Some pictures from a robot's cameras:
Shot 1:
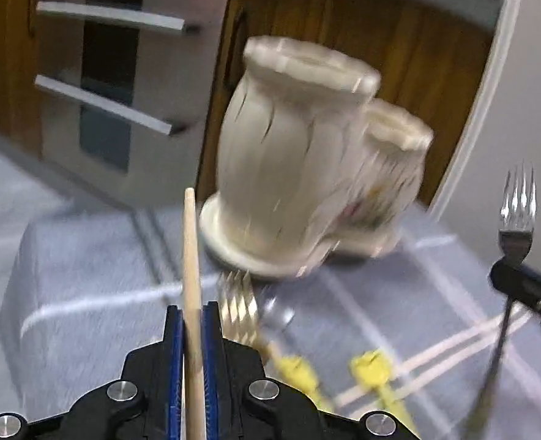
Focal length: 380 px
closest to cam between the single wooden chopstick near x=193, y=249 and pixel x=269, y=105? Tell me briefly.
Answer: The single wooden chopstick near x=193, y=249 sits closer.
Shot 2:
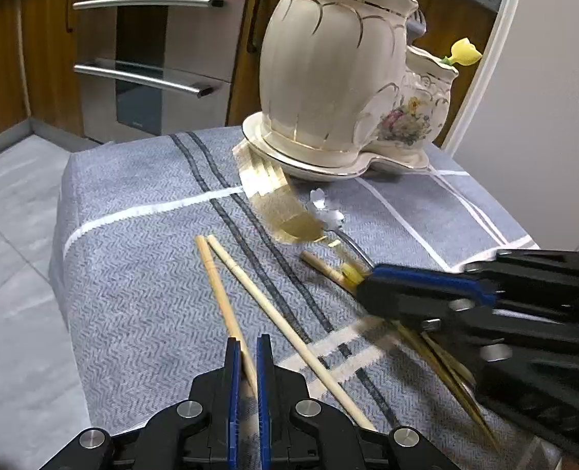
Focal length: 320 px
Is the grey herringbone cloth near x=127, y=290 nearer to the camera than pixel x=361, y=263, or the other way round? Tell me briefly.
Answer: The grey herringbone cloth near x=127, y=290.
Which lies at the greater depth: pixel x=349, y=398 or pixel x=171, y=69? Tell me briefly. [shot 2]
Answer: The farther one is pixel x=171, y=69.
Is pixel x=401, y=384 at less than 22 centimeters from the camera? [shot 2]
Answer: yes
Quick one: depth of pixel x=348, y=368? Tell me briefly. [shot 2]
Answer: Around 13.5 centimeters.
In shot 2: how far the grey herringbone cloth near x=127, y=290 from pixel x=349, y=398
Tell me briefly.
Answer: Somewhere around 11.3 centimeters.
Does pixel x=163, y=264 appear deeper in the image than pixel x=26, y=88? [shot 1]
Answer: no
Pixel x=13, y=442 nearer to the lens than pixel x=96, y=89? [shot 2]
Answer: yes
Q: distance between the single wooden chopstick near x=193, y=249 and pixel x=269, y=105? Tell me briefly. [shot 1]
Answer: That's roughly 9.9 centimeters.
